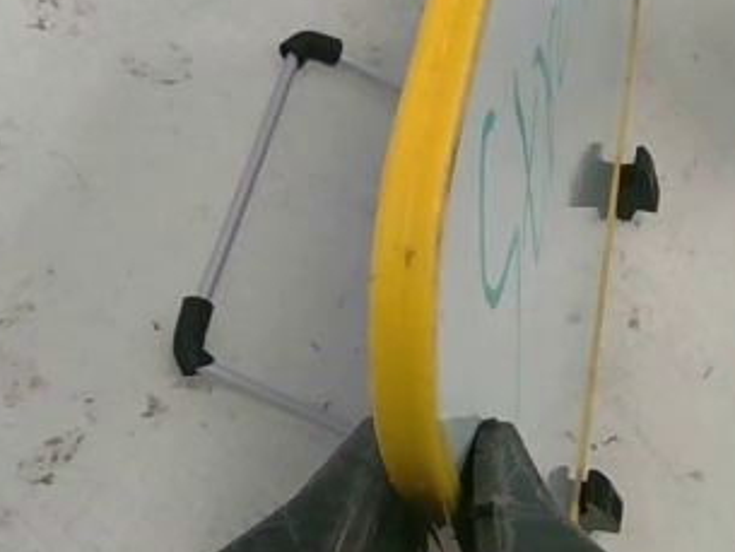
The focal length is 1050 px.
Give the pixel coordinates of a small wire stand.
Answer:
(242, 201)

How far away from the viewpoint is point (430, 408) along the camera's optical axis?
110mm

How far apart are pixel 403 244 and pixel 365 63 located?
343 millimetres

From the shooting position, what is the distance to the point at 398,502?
11.4cm

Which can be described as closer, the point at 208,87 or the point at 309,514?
the point at 309,514

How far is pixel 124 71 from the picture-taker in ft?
1.28

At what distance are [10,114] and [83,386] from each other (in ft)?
0.32

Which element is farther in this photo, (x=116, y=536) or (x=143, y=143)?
(x=143, y=143)

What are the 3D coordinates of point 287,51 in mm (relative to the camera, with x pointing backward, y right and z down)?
(-423, -30, -88)

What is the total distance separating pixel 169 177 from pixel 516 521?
0.988ft

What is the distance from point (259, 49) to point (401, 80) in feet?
0.20

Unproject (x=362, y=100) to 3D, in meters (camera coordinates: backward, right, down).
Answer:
(-0.431, -0.001, -0.071)

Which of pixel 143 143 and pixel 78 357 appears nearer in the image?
pixel 78 357

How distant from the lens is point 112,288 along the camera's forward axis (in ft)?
1.17

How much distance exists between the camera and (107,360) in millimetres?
347

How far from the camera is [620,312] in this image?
444 millimetres

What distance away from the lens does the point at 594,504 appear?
1.272 ft

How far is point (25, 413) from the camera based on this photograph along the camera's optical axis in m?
0.33
